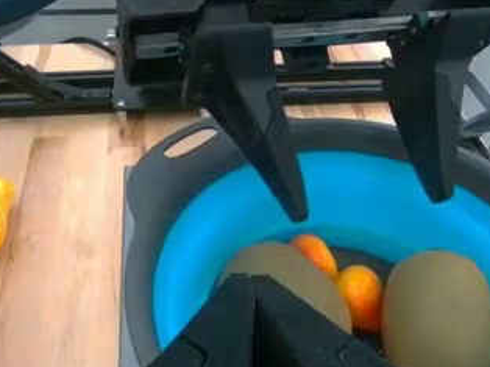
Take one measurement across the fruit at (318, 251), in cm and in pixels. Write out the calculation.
Actual span ≈ 2.6 cm
Opposite edges: (298, 235), (336, 266)
Apparent span = sqrt((336 - 298)^2 + (266 - 235)^2) = 49 px
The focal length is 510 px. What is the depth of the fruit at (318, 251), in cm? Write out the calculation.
Distance from the camera = focal length * actual span / apparent span = 510 * 2.6 / 49 = 27.1 cm
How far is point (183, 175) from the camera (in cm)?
24.2
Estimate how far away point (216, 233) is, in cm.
25.7
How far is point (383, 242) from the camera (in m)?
0.285
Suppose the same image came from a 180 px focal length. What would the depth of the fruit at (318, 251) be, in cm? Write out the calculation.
Distance from the camera = focal length * actual span / apparent span = 180 * 2.6 / 49 = 9.6 cm
